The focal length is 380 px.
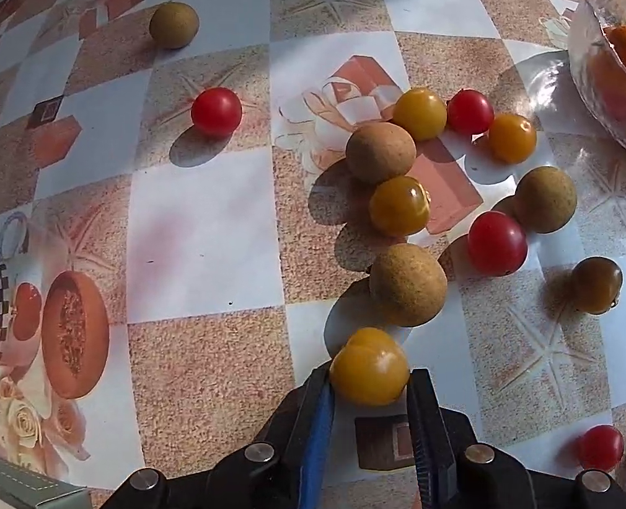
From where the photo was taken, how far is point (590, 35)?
0.401 ft

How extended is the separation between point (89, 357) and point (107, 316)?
0.02 metres

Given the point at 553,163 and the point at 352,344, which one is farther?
the point at 553,163

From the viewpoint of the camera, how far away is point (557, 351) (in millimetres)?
124

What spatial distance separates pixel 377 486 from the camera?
4.51 inches

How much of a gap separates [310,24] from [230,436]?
19.4 cm

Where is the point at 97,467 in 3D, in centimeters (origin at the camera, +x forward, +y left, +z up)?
(12.0, 9.2, -8.2)

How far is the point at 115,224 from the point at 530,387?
7.09 inches

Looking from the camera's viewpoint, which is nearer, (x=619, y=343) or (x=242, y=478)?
(x=242, y=478)

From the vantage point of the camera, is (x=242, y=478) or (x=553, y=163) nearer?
(x=242, y=478)

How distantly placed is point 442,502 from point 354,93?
0.16 m

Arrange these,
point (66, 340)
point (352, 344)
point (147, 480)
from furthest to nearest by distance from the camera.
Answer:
point (66, 340)
point (352, 344)
point (147, 480)

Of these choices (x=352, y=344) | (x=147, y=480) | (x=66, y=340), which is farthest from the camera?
(x=66, y=340)

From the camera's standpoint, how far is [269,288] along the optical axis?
137mm

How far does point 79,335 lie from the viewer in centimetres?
13.6

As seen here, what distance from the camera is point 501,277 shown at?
0.439 ft

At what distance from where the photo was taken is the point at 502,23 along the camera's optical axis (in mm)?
177

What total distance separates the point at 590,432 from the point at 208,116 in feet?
0.64

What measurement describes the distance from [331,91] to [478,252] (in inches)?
3.78

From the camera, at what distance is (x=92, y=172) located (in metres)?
0.16

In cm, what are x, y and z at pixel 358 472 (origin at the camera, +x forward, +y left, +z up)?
(11.7, -1.4, -7.5)

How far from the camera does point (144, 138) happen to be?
0.16m

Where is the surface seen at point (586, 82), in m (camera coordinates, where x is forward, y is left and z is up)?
(0.139, -0.130, 0.089)
